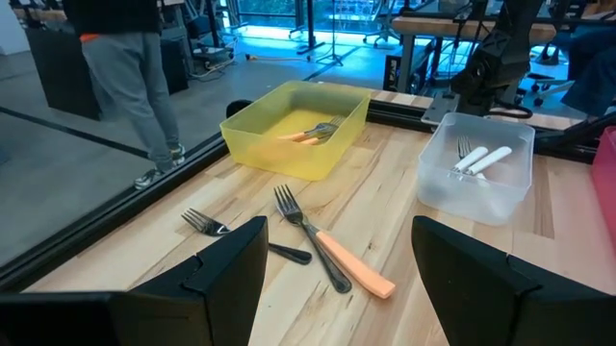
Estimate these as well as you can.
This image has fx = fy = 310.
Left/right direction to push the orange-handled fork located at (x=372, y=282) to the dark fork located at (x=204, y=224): left.
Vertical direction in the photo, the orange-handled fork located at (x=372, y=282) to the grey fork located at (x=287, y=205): up.
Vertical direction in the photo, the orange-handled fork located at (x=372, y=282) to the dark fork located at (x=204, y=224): up.
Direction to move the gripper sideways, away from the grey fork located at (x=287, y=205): right.
